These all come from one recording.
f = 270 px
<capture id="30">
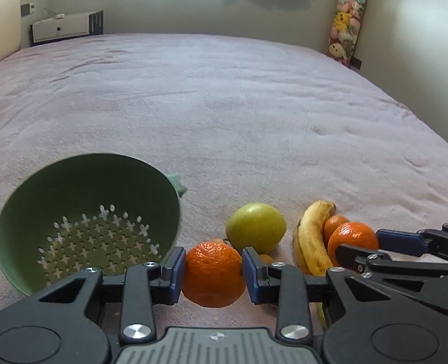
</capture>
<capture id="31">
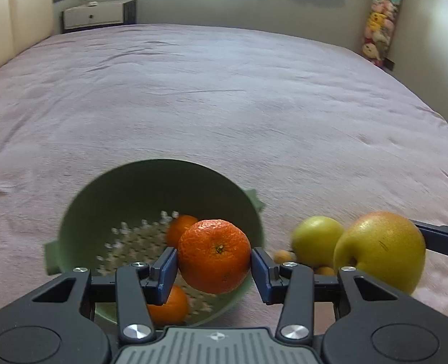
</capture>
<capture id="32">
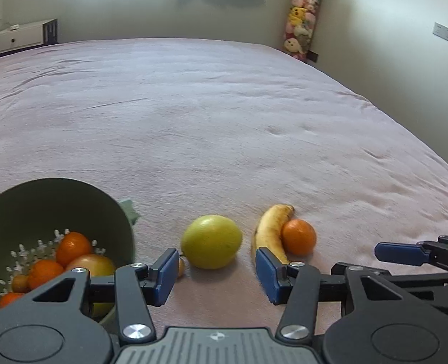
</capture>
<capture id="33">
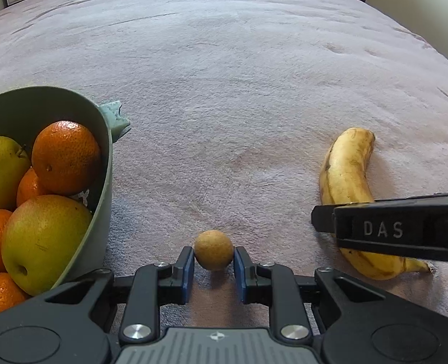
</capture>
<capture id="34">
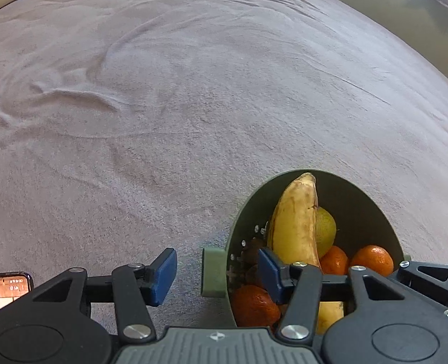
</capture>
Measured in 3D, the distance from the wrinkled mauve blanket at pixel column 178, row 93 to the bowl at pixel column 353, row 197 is 265 mm.
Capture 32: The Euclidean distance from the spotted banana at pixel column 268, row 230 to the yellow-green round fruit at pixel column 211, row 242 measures 83 mm.
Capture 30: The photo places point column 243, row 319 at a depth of 254 mm.
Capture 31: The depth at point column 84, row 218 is 258 mm.
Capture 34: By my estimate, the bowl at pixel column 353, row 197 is 252 mm from the camera.
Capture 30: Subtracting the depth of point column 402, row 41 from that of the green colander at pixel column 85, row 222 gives -1282 mm.
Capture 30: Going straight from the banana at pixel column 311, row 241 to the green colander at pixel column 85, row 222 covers 288 mm.
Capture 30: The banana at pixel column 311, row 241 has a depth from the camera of 307 mm.
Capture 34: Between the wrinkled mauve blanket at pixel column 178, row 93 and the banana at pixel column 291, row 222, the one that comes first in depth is the banana.
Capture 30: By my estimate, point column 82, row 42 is 1177 mm from the camera.
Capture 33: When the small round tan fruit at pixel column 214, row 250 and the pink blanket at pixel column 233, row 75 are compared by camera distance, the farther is the pink blanket.
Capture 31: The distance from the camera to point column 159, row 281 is 106 mm.
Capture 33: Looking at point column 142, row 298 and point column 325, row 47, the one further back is point column 325, row 47.
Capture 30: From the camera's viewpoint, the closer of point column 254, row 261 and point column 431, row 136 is point column 254, row 261.
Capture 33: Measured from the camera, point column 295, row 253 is 176 mm away.
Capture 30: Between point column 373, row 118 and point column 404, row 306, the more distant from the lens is point column 373, row 118.
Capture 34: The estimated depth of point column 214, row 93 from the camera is 382 mm.
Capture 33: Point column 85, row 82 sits 298 mm from the camera.
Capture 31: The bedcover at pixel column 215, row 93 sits 652 mm from the camera.
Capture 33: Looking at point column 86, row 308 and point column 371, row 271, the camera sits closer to point column 86, row 308.
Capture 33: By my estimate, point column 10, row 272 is 107 mm from the camera.
